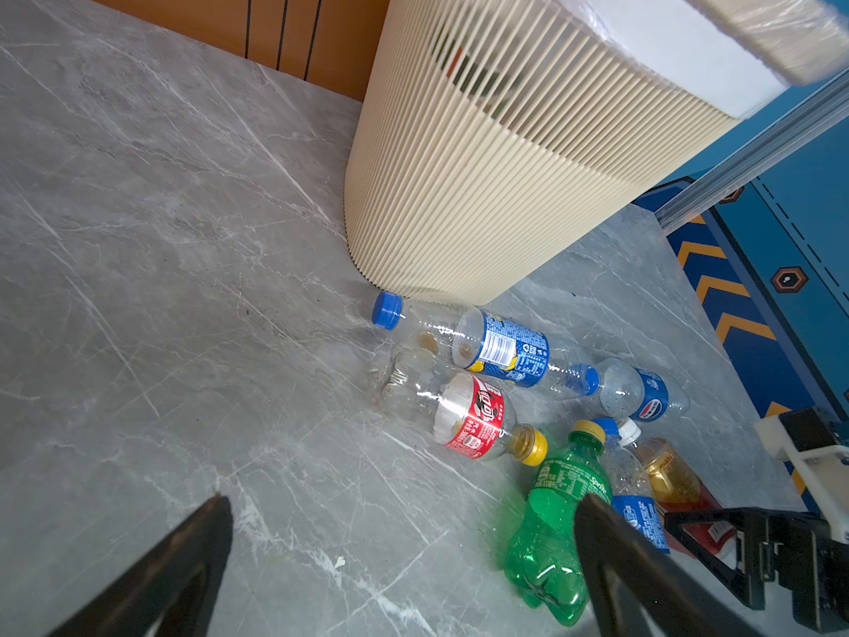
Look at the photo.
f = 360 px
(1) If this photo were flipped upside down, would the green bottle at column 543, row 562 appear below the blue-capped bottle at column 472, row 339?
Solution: No.
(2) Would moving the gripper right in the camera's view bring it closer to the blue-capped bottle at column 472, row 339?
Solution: Yes.
